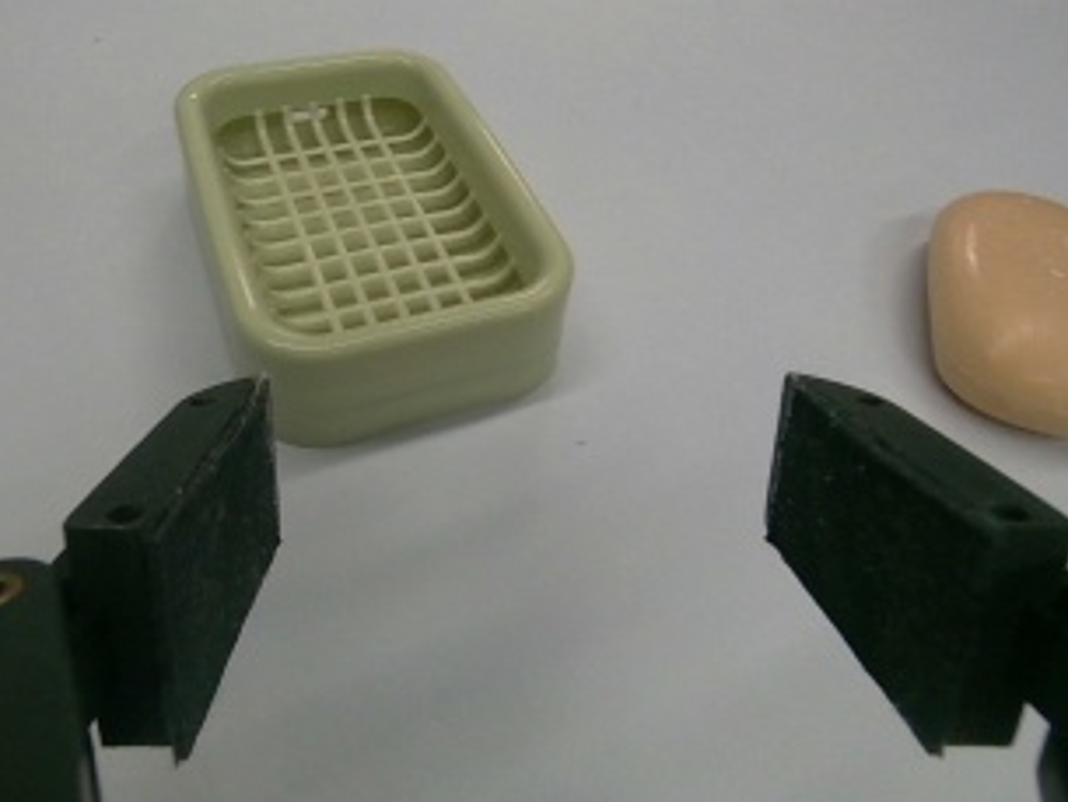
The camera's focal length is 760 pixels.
Can I get the width of the dish?
A. 37.9 centimeters B. 8.4 centimeters C. 17.9 centimeters
Answer:
B
Find the distance between the soap and the camera.
A. 33.9 centimeters B. 20.3 centimeters C. 12.1 centimeters D. 56.7 centimeters
Answer:
B
